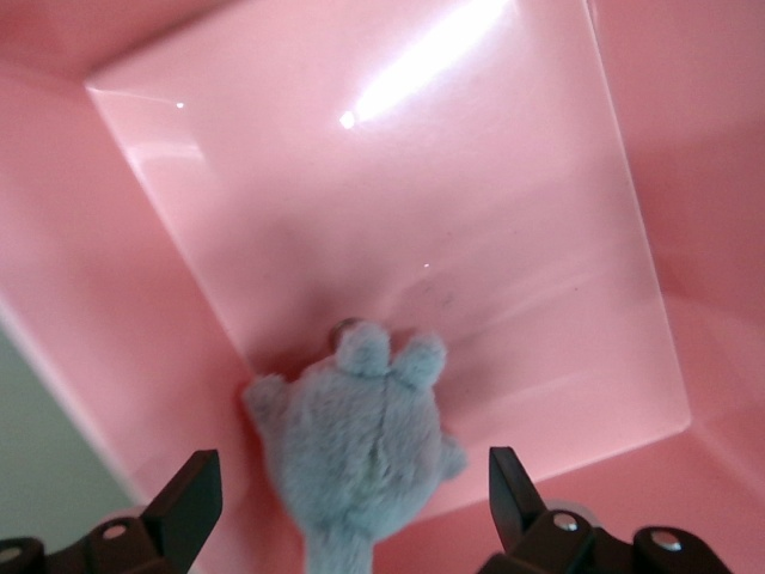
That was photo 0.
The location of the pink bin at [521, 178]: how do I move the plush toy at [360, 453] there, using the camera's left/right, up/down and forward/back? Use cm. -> Right by 7.6 centimetres, up by 12.5 centimetres and forward by 1.9 centimetres
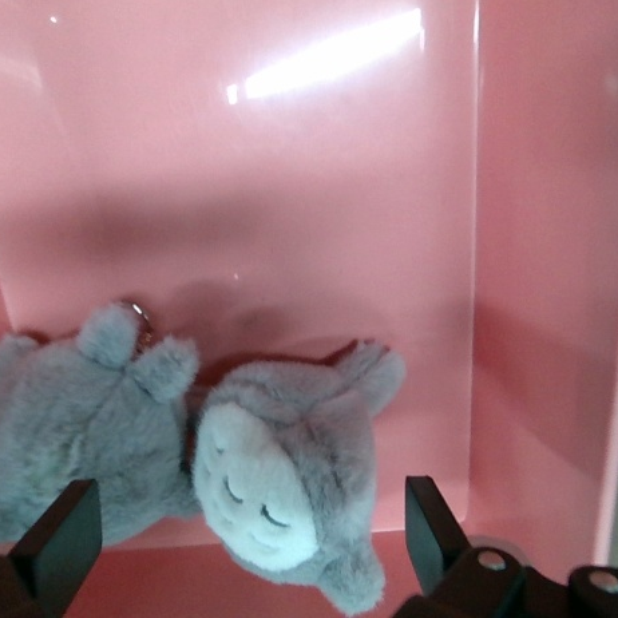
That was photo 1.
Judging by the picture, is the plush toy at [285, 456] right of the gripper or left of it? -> Right
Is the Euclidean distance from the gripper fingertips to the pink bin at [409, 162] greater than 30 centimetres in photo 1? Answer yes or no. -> No
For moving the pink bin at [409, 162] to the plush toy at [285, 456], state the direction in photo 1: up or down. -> Down
